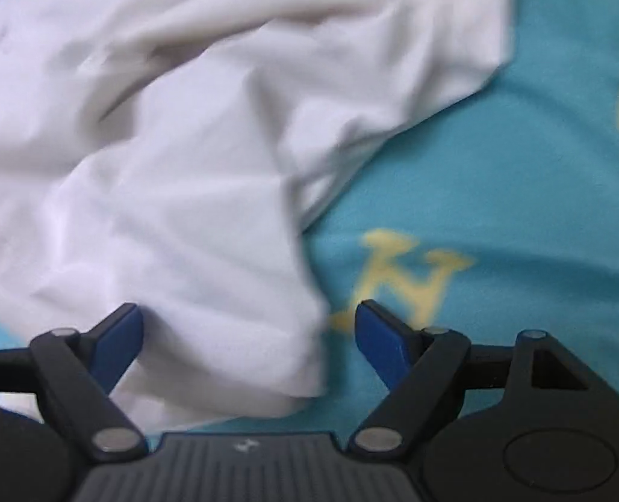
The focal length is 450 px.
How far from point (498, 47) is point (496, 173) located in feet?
0.220

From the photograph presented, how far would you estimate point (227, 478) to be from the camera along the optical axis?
0.169 feet

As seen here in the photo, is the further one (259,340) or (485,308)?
(485,308)

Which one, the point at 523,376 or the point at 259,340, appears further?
the point at 259,340

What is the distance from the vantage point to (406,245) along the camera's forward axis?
0.589ft

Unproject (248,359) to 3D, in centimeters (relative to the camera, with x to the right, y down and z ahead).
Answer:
(-1.8, 3.3, 13.2)

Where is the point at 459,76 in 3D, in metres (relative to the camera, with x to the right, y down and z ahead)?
(0.073, -0.080, 0.192)

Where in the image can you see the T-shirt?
(182, 121)

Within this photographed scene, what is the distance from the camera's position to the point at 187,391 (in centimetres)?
13.9

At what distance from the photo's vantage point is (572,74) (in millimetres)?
193

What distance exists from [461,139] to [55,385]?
18.4 cm

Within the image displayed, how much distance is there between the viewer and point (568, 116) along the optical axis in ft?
0.610

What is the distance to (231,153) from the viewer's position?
0.523 feet

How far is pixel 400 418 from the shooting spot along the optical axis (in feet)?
0.221

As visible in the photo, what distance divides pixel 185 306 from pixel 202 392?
0.030 meters

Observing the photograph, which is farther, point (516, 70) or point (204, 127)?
point (516, 70)

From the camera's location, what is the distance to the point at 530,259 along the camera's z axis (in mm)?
169

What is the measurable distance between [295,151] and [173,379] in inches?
3.85
